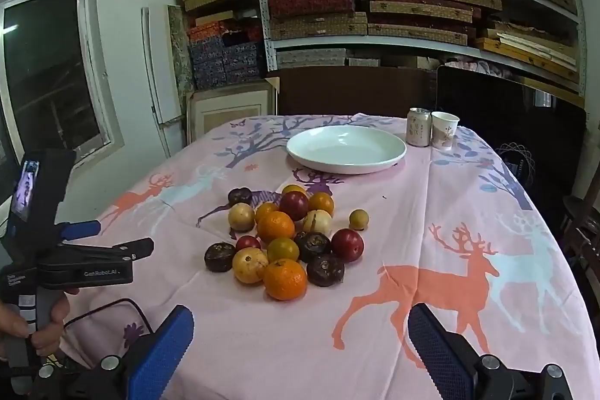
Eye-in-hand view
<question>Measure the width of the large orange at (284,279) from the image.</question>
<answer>0.044 m</answer>
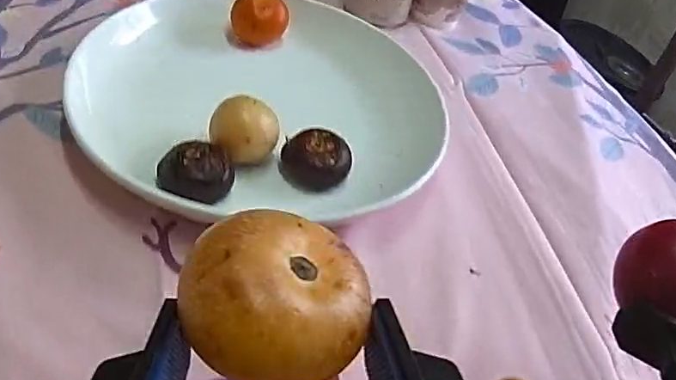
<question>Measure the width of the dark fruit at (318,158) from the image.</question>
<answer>0.042 m</answer>
